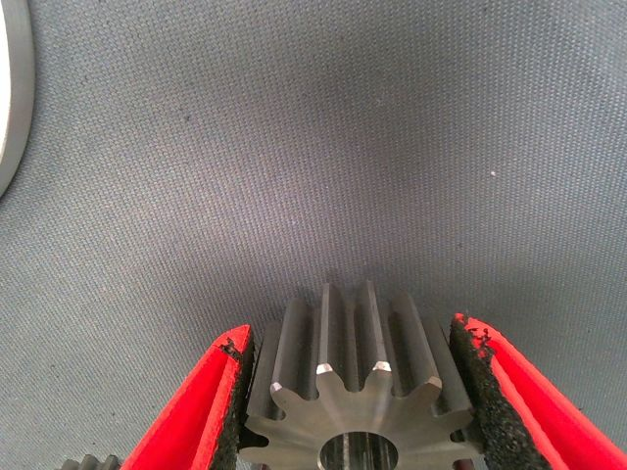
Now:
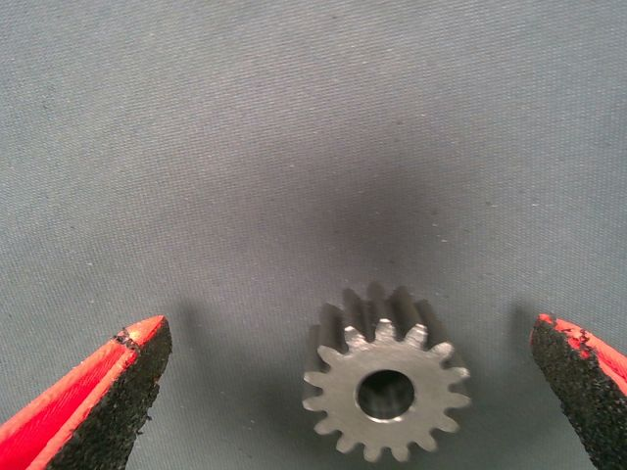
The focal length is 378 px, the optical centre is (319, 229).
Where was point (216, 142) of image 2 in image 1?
out of view
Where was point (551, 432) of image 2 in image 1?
out of view
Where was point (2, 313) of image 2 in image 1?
out of view
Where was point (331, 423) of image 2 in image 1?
out of view
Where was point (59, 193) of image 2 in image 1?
out of view
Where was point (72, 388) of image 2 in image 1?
on the gripper
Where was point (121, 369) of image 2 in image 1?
on the gripper
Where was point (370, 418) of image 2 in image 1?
out of view
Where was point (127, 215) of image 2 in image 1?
out of view
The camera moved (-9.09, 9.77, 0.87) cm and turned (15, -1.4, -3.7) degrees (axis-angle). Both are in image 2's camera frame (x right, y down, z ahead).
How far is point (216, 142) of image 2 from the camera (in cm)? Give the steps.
Match in image 1: out of view, so can't triangulate
Depth: about 10.6 cm
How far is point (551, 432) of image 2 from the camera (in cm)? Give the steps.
Match in image 1: out of view, so can't triangulate
Depth: about 12.8 cm
